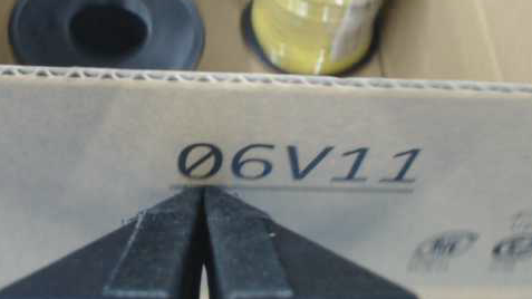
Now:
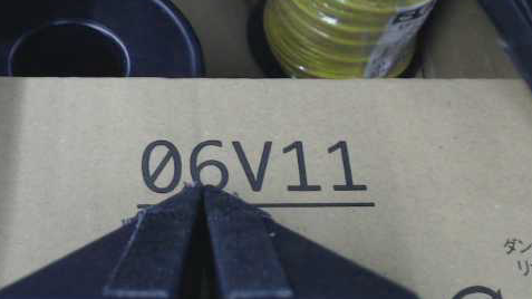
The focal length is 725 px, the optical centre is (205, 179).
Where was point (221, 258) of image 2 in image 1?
on the gripper
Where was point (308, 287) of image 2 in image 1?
on the gripper
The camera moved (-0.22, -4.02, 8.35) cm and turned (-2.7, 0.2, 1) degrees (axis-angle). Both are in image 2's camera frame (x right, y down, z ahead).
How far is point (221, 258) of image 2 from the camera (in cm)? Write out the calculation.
In image 1: it moves with the camera, so can't triangulate
Depth ~ 11.3 cm
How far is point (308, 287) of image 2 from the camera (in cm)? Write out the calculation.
In image 1: it moves with the camera, so can't triangulate
Depth ~ 10.0 cm
